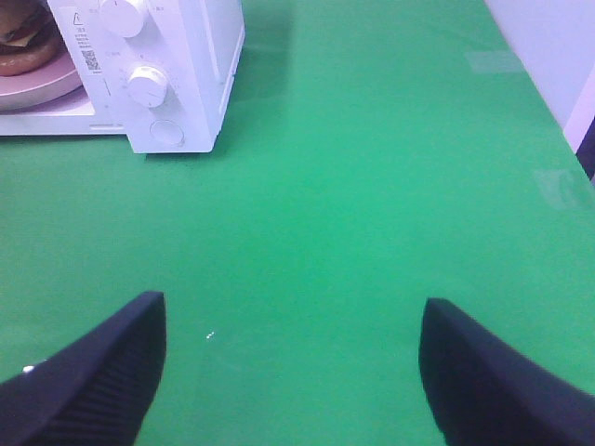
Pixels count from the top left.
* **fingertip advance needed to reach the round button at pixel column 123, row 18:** 33.8 cm
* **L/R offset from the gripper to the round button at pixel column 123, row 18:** left by 14.4 cm
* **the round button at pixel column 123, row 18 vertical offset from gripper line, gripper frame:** up by 7.9 cm
